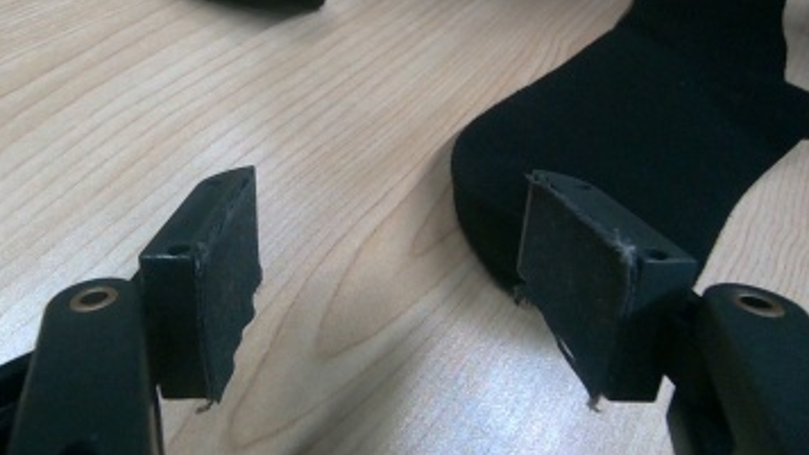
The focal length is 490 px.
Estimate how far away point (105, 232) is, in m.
0.129
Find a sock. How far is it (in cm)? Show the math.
Pixel: (665, 116)
Endpoints: (572, 62), (727, 214)
Size in the image = √((727 − 572)² + (214 − 62)²) = 217 px
Real size ≈ 8.0 cm
Depth = focal length × real size / size in the image = 490 × 8.0 / 217 = 18.1 cm
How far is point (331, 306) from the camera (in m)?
0.129
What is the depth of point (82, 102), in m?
0.151
